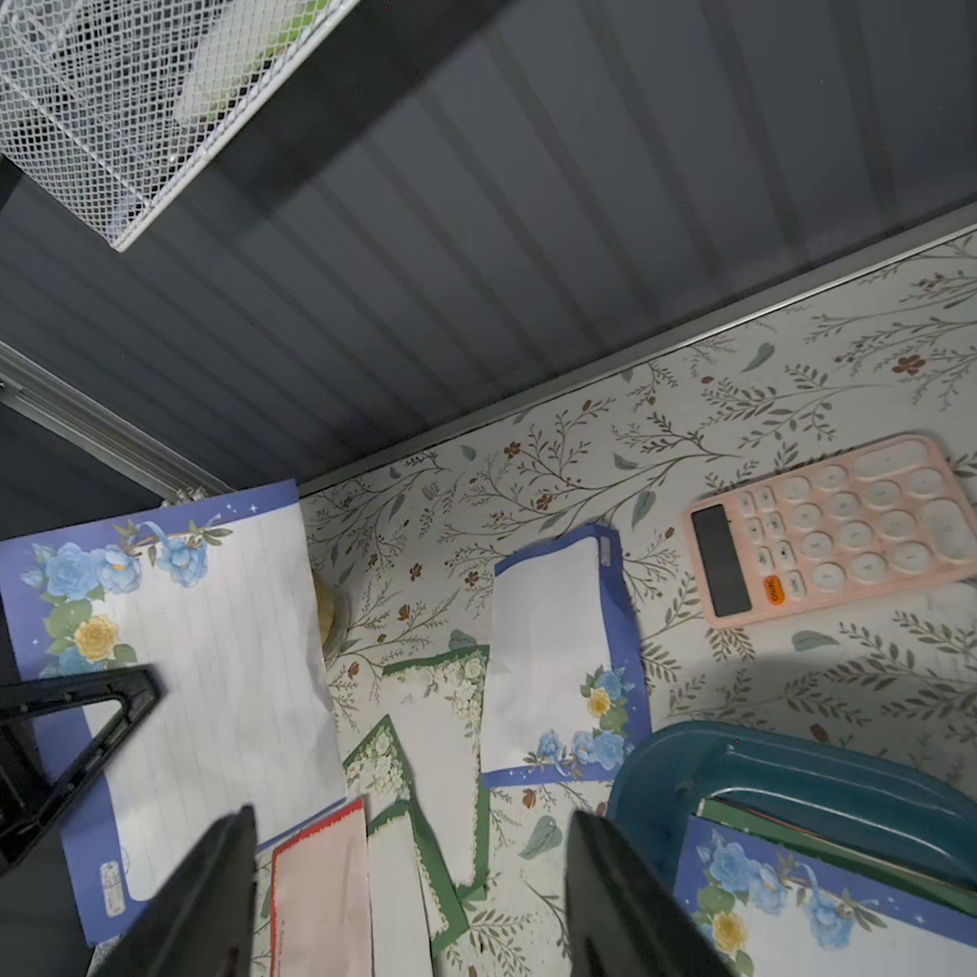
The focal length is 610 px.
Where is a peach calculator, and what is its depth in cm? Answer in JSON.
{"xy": [862, 525], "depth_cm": 34.6}
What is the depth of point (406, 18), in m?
0.397
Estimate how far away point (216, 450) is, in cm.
84.9
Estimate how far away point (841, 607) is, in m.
0.347
